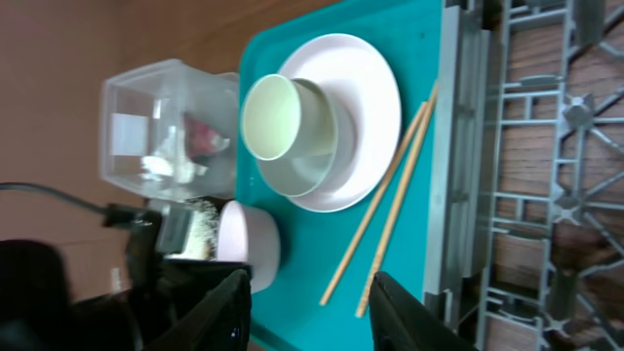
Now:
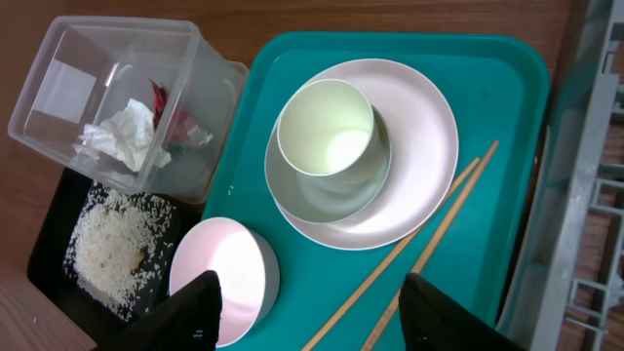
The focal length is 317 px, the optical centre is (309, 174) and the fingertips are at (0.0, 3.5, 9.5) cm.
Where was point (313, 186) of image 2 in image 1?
[302, 163]
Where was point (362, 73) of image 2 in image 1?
[315, 52]
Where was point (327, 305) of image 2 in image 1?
[331, 261]
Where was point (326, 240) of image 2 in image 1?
[319, 206]
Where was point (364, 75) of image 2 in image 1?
[318, 53]
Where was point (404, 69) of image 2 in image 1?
[343, 38]
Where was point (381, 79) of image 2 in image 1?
[331, 52]
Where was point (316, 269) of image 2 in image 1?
[316, 233]
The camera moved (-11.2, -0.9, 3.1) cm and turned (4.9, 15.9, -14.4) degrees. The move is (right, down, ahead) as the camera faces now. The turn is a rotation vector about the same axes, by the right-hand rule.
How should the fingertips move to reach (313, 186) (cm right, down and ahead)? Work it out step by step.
Same point in image 1: (302, 163)
Lens distortion: small
With the camera's turn undone = (302, 163) rotated by (-4.9, -15.9, 14.4) degrees = (212, 177)
Shift in x = 212 - 313 = -101 px
Pixels from centre = 212 - 309 = -97 px
Depth = (focal length × move right - pixels from centre × move ahead) / shift = (317 × (-11.2) - (-97) × 3.1) / (-101) = (-3550.4 - (-300.7)) / (-101) = -3249.7 / (-101) = 32.2 cm
Right of the camera = (x - centre x) × depth / focal length = (313 - 309) × 32.2 / 317 = 0.4 cm
Down from the camera = (y - centre y) × depth / focal length = (186 - 174) × 32.2 / 317 = 1.2 cm
From the fingertips = (right, down, depth) - fingertips = (0.4, 1.2, 32.2) - (0.0, 3.5, 9.5) = (0.4, -2.3, 22.7) cm
Between the fingers? no
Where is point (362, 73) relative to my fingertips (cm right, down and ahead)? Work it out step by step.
Same point in image 1: (315, 52)
Lens distortion: small
With the camera's turn undone = (315, 52) rotated by (-4.9, -15.9, 14.4) degrees = (254, 74)
Shift in x = 254 - 362 = -108 px
Pixels from centre = 254 - 309 = -55 px
Depth = (focal length × move right - pixels from centre × move ahead) / shift = (317 × (-11.2) - (-55) × 3.1) / (-108) = (-3550.4 - (-170.5)) / (-108) = -3379.9 / (-108) = 31.3 cm
Right of the camera = (x - centre x) × depth / focal length = (362 - 309) × 31.3 / 317 = 5.2 cm
Down from the camera = (y - centre y) × depth / focal length = (73 - 174) × 31.3 / 317 = -10.0 cm
From the fingertips = (right, down, depth) - fingertips = (5.2, -10.0, 31.3) - (0.0, 3.5, 9.5) = (5.2, -13.5, 21.8) cm
Between the fingers? no
